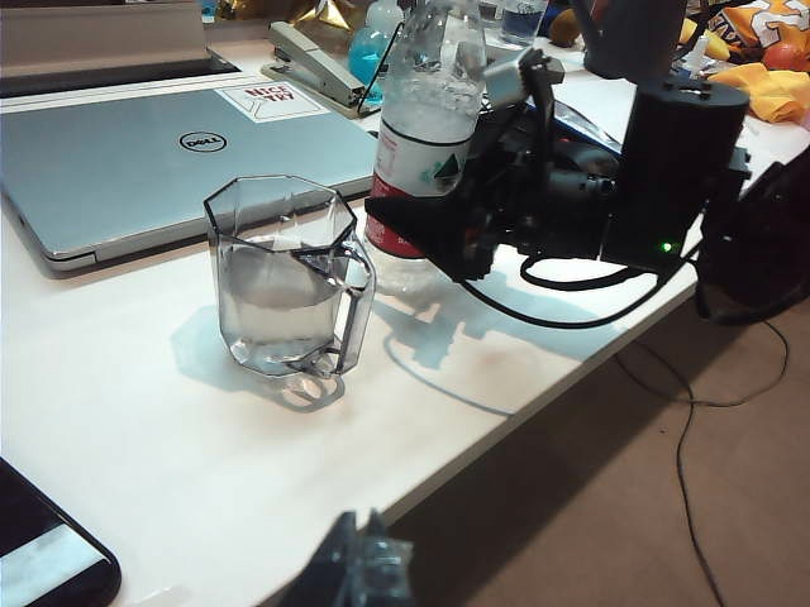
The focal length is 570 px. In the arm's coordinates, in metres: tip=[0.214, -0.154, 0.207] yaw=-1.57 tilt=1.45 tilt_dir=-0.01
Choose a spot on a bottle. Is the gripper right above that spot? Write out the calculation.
Bottle: at (434, 82)
Where the gripper would land: below the picture
Offset right in the picture ≈ 0.018 m
Offset up in the picture ≈ 0.293 m
Picture right, in the arm's axes = (cos(yaw), sin(yaw)) = (cos(-1.57), sin(-1.57)) = (0.001, -1.000)
Picture up, in the arm's axes = (-sin(yaw), cos(yaw)) = (1.000, 0.001)
Move = offset right × picture right + offset up × picture up = 0.018 × (0.001, -1.000) + 0.293 × (1.000, 0.001) = (0.293, -0.018) m
Target = tip + move = (0.214, -0.154) + (0.293, -0.018) = (0.507, -0.172) m
Length of the move = √(0.293² + (-0.018)²) = 0.294 m
Lined up (within 0.02 m)? 0.294 ≥ 0.02, so no
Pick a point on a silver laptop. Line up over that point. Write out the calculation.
Silver laptop: at (108, 180)
Where the gripper would land: below the picture
Offset right in the picture ≈ -0.222 m
Offset up in the picture ≈ 0.368 m
Picture right, in the arm's axes = (cos(yaw), sin(yaw)) = (cos(-1.57), sin(-1.57)) = (0.001, -1.000)
Picture up, in the arm's axes = (-sin(yaw), cos(yaw)) = (1.000, 0.001)
Move = offset right × picture right + offset up × picture up = -0.222 × (0.001, -1.000) + 0.368 × (1.000, 0.001) = (0.368, 0.222) m
Target = tip + move = (0.214, -0.154) + (0.368, 0.222) = (0.582, 0.068) m
Length of the move = √(0.368² + 0.222²) = 0.430 m
Lined up before the move (within 0.02 m)? 0.430 ≥ 0.02, so no
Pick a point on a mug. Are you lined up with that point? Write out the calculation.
Mug: at (294, 272)
Where the gripper would land: below the picture
Offset right in the picture ≈ -0.046 m
Offset up in the picture ≈ 0.197 m
Picture right, in the arm's axes = (cos(yaw), sin(yaw)) = (cos(-1.57), sin(-1.57)) = (0.001, -1.000)
Picture up, in the arm's axes = (-sin(yaw), cos(yaw)) = (1.000, 0.001)
Move = offset right × picture right + offset up × picture up = -0.046 × (0.001, -1.000) + 0.197 × (1.000, 0.001) = (0.197, 0.046) m
Target = tip + move = (0.214, -0.154) + (0.197, 0.046) = (0.411, -0.108) m
Length of the move = √(0.197² + 0.046²) = 0.202 m
Lined up (within 0.02 m)? 0.202 ≥ 0.02, so no
